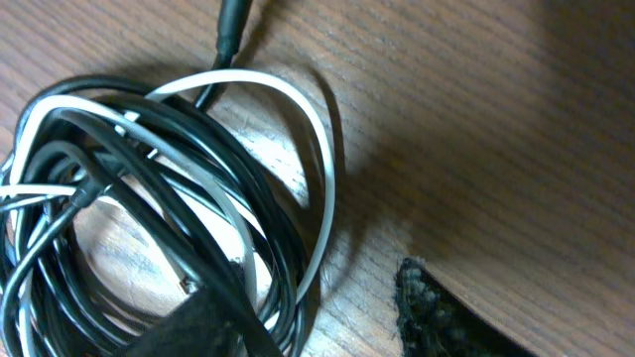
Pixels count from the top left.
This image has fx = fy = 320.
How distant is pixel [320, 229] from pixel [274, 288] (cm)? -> 2.4 cm
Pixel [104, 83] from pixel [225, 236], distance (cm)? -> 6.6 cm
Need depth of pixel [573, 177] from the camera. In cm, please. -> 9.3 cm
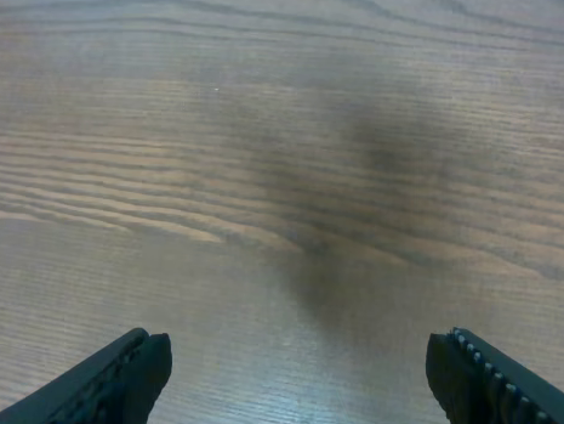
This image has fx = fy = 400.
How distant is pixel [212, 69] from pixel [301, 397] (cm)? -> 28.3 cm
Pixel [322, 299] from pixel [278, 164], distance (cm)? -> 11.2 cm
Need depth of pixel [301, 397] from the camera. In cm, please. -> 25.3 cm
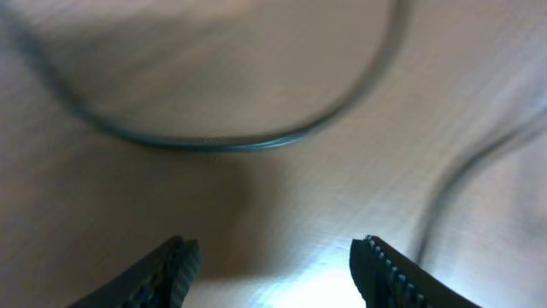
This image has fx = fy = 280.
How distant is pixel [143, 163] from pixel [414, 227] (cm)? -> 16.3 cm
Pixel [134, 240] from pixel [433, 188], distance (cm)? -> 17.7 cm
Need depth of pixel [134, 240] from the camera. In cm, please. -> 15.0 cm
